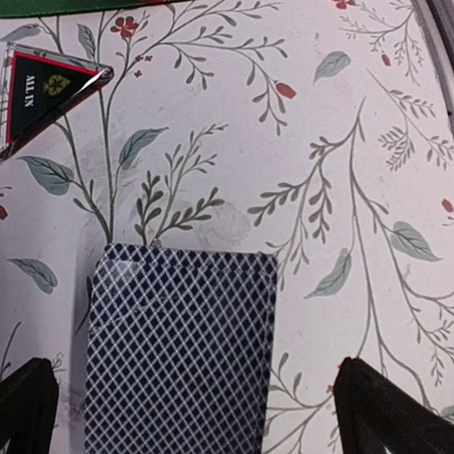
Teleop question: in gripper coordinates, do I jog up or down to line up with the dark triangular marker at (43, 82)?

up

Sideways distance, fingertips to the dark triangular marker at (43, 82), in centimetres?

left 7.6

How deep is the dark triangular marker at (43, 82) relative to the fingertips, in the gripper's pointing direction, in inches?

4.0

